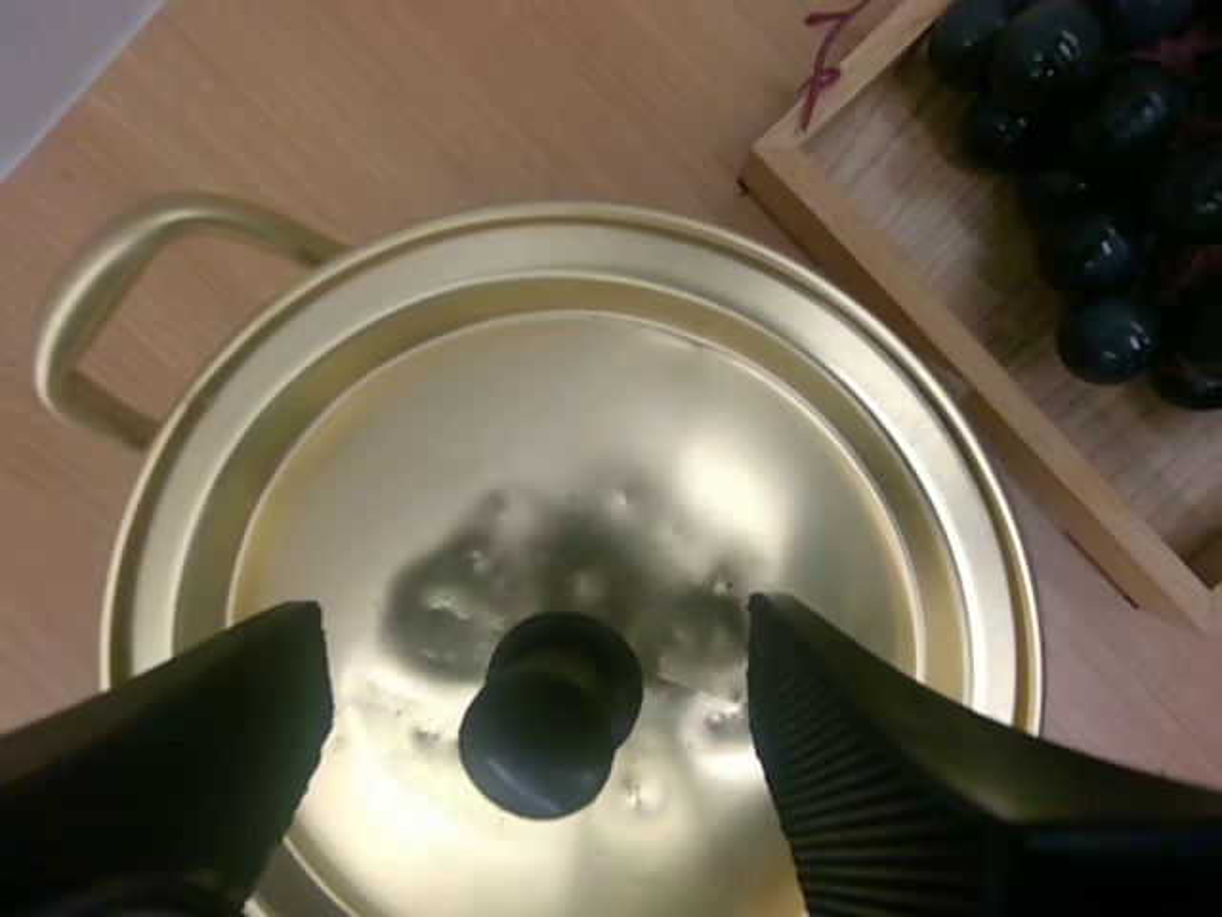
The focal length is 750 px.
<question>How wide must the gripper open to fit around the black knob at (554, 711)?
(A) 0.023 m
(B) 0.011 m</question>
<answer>A</answer>
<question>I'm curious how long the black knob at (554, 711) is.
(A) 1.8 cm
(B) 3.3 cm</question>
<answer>B</answer>
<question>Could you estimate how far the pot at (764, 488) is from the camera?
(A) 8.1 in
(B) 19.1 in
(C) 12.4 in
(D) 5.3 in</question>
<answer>D</answer>
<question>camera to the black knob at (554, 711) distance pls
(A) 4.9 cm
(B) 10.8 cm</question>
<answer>B</answer>
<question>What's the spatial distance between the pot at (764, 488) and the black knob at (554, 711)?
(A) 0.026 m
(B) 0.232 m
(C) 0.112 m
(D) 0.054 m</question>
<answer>D</answer>
